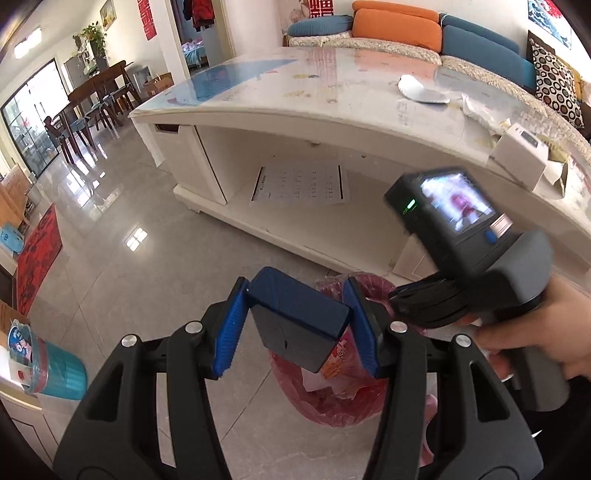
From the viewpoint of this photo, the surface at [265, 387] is 43.1 cm away.
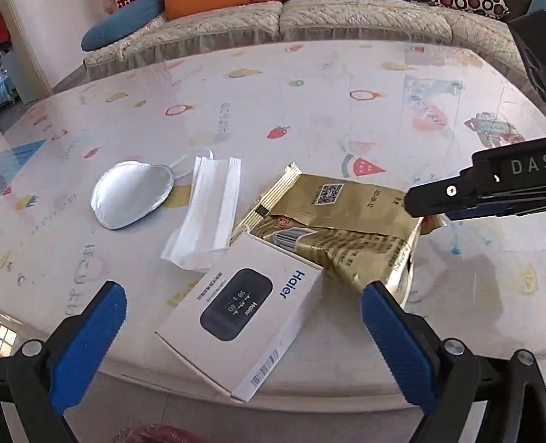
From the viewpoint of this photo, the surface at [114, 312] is 9.4 cm away.
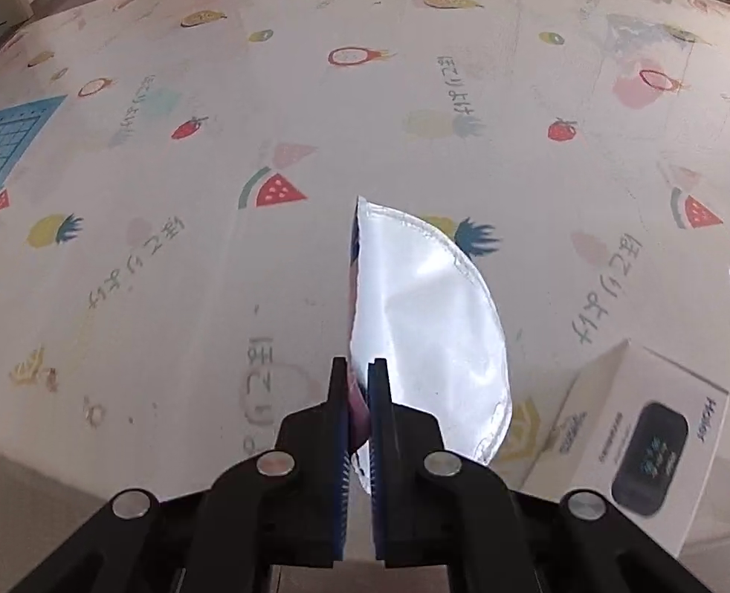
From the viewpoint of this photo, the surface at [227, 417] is 21.2 cm away.
